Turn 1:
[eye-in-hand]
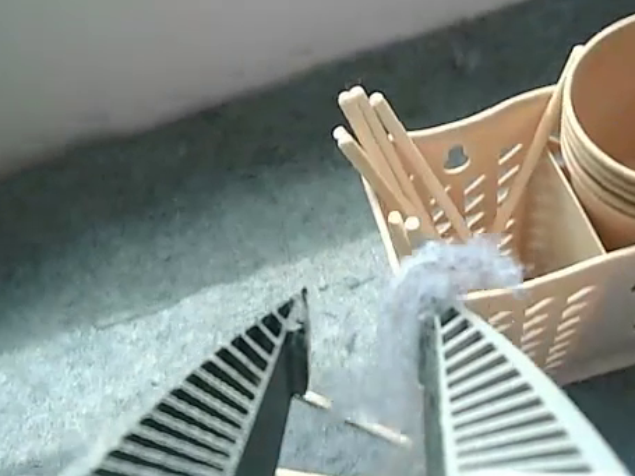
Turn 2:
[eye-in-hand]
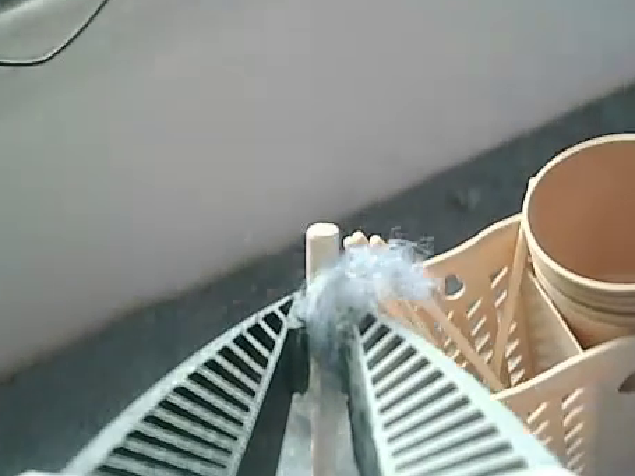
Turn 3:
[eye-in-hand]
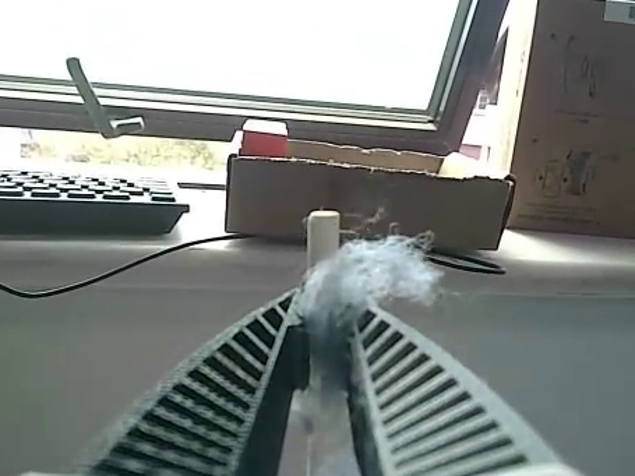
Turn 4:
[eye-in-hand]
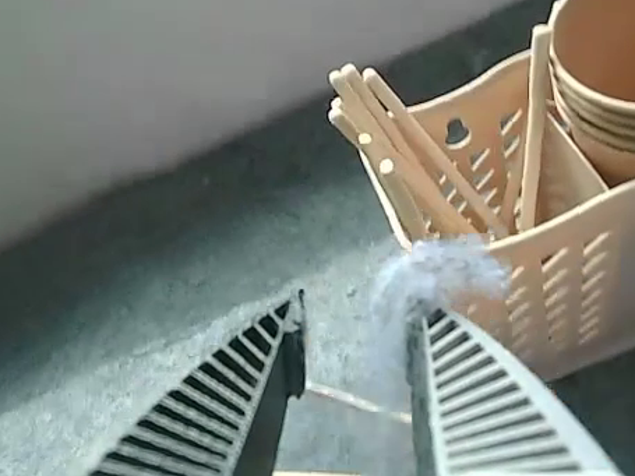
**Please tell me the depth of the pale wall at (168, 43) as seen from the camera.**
435 mm.

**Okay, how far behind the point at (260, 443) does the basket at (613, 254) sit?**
122 mm.

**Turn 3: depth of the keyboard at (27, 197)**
360 mm.

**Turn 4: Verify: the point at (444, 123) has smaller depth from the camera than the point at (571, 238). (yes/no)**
No.

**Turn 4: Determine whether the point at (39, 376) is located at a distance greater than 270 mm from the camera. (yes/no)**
Yes.

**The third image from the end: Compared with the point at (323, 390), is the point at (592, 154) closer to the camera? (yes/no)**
No.

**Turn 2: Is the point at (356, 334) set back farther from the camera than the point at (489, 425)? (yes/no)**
Yes.

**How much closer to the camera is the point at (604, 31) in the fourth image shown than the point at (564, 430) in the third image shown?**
281 mm.

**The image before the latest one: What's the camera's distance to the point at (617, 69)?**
447 mm.

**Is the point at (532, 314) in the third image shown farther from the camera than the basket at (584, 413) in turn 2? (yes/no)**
Yes.

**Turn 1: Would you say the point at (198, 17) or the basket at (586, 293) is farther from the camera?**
The point at (198, 17).

